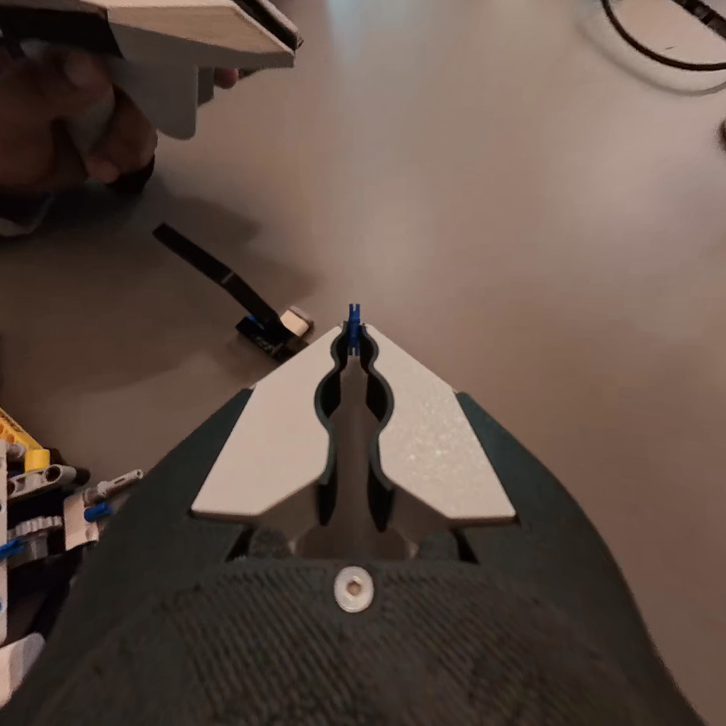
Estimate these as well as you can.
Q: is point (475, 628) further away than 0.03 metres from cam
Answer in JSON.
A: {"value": true}
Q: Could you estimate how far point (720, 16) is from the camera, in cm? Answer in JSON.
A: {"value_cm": 24.9}
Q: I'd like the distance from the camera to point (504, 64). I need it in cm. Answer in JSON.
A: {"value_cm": 24.3}
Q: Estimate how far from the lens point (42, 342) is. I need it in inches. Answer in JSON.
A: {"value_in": 7.2}
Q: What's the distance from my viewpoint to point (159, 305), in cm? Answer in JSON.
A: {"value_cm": 18.8}
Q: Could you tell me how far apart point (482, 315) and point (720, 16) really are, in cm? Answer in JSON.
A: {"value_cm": 31.5}
